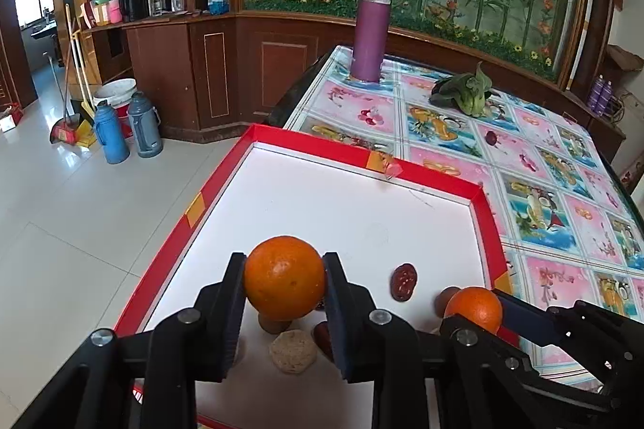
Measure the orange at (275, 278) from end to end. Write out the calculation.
Actual size ≈ 3.0 cm
Edge pixels: (243, 278), (324, 278)
Size in pixels = 324 − 243 = 81 px
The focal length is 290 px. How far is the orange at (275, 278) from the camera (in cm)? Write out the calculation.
Depth = focal length × actual size ÷ size in pixels = 290 × 3.0 ÷ 81 = 10.7 cm
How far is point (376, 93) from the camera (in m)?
0.487
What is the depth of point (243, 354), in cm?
15.9
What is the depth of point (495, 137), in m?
0.381
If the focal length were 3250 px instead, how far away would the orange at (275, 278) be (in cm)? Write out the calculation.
Depth = focal length × actual size ÷ size in pixels = 3250 × 3.0 ÷ 81 = 120.4 cm
